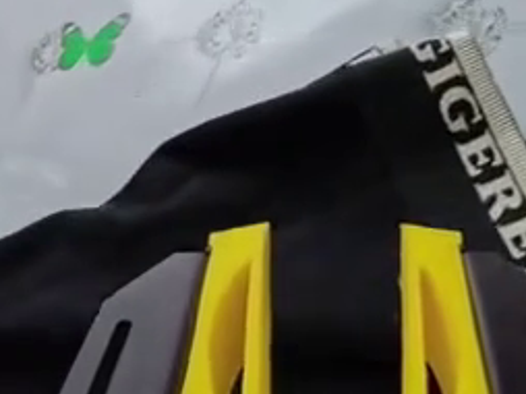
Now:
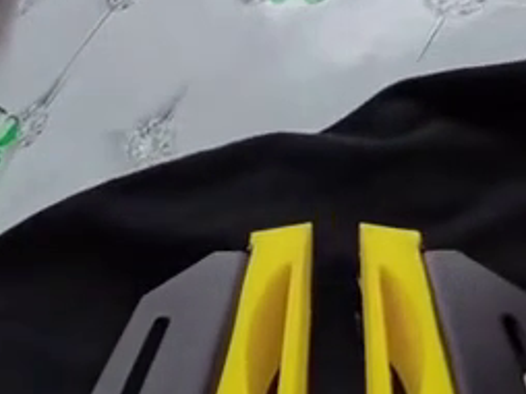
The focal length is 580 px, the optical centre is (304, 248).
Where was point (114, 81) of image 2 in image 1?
out of view
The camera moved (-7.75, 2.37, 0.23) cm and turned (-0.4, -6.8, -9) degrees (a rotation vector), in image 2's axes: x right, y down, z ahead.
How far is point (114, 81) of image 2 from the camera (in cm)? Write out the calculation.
Same point in image 1: out of view, so can't triangulate
Estimated depth ≈ 42.0 cm
